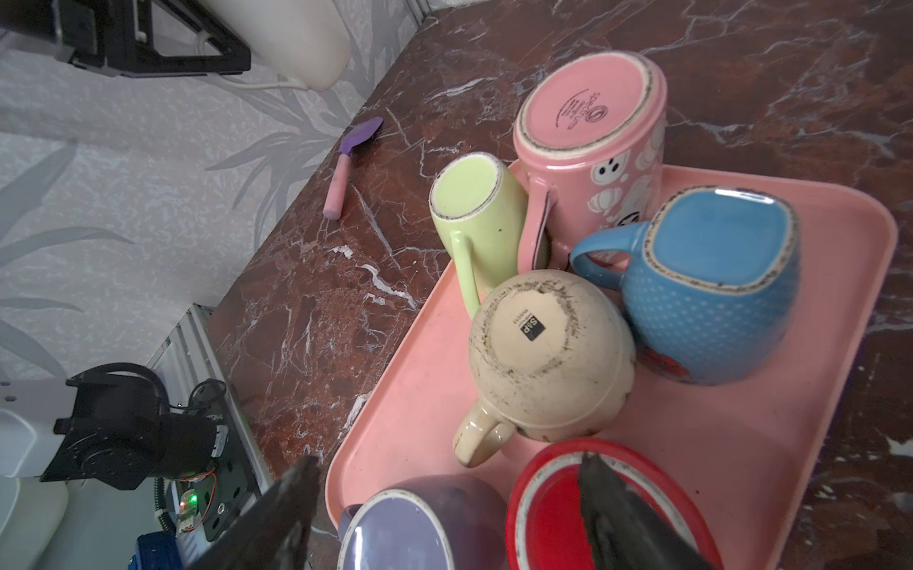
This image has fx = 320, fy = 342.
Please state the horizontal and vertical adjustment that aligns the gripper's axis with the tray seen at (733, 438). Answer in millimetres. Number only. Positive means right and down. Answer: 170, 70
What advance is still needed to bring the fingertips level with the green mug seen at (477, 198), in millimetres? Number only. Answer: 161
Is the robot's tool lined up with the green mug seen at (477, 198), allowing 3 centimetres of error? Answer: No
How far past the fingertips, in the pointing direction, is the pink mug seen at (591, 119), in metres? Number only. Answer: 0.15
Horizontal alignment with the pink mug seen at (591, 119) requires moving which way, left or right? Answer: right
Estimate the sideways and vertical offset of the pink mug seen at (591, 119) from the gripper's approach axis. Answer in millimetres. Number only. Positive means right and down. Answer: 88, -85
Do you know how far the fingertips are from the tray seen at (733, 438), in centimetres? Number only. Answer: 20
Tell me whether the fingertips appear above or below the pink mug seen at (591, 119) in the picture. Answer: Below
